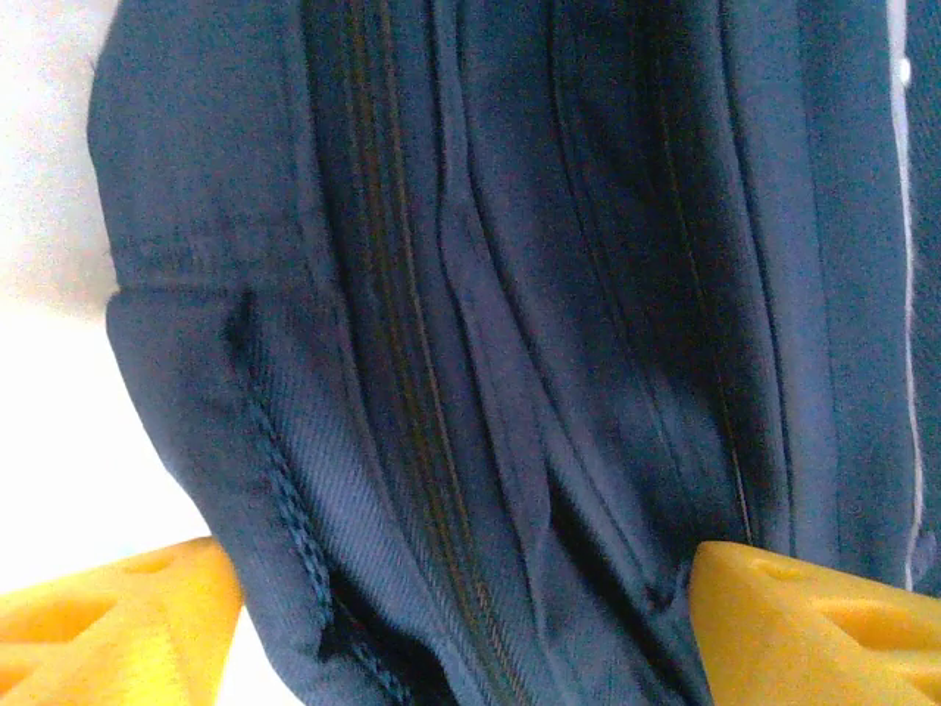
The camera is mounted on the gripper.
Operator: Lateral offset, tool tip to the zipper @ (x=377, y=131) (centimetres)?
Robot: To be in line with the zipper @ (x=377, y=131), the fingertips should slide 1.2 centimetres to the left.
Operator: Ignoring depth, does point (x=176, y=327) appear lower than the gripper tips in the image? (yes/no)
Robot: No.
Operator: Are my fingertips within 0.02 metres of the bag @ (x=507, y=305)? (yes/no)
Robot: no
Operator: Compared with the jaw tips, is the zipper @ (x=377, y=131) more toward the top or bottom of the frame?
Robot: The zipper @ (x=377, y=131) is nearer the top of the frame than the jaw tips.
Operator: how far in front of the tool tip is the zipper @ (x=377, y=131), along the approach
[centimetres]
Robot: The forward offset of the zipper @ (x=377, y=131) from the gripper's fingertips along the approach axis is 1.6 centimetres.
